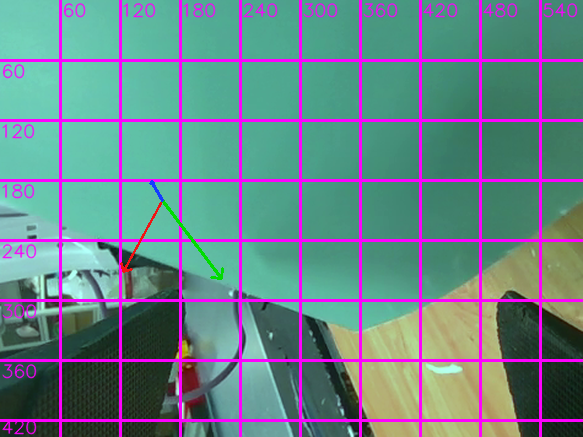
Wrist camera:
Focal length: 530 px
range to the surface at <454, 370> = 28 cm
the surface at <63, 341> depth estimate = 11 cm
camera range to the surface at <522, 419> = 12 cm
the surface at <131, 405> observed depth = 12 cm
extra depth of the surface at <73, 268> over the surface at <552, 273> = 33 cm
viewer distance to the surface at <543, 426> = 10 cm
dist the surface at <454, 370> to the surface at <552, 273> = 9 cm
